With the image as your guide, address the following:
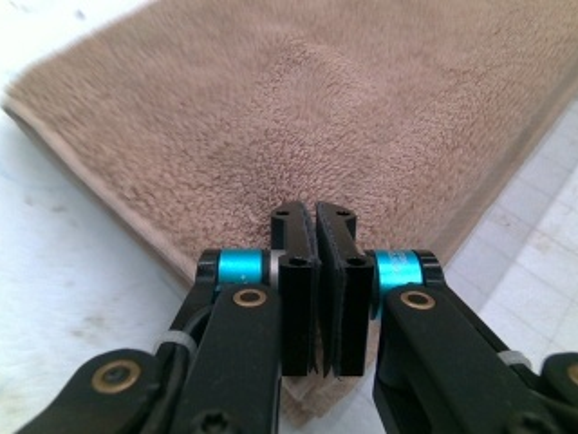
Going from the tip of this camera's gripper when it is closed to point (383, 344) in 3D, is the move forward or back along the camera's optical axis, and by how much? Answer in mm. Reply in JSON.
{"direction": "back", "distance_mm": 39}

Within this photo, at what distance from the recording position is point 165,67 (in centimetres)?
18.5

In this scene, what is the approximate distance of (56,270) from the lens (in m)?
0.144

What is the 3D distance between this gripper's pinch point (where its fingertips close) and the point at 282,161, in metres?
0.062

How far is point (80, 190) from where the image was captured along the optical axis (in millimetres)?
164

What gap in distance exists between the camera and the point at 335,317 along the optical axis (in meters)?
0.083

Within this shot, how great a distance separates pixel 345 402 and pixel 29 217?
5.52 inches

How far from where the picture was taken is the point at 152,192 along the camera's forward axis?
0.149 meters

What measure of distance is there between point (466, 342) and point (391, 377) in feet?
0.058

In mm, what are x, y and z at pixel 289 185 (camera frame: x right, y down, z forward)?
(0, -13, 162)

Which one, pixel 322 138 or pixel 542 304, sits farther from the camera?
pixel 322 138

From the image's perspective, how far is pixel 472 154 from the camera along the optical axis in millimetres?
177

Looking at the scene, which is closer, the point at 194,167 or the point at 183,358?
the point at 183,358

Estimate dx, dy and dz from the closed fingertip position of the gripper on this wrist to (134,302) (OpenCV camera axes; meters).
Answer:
(-0.060, 0.024, 0.025)

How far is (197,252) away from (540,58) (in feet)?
0.679

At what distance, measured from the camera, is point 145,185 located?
5.95 inches

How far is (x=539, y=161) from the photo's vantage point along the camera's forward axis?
0.604 feet

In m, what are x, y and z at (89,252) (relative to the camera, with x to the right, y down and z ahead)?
(-0.078, 0.014, 0.149)

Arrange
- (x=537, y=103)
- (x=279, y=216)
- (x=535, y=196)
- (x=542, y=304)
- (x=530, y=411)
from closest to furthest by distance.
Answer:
(x=530, y=411) → (x=279, y=216) → (x=542, y=304) → (x=535, y=196) → (x=537, y=103)

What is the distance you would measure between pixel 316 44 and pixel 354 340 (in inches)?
6.72

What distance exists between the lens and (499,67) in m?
0.208

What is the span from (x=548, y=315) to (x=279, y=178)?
112 millimetres

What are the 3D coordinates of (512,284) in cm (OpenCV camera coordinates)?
(8.4, 2.6, 15.1)

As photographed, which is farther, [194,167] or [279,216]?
[194,167]

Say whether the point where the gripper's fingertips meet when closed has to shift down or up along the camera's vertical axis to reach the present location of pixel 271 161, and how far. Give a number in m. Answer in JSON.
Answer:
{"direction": "up", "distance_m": 0.031}

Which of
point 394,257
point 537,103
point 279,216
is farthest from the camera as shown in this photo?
point 537,103
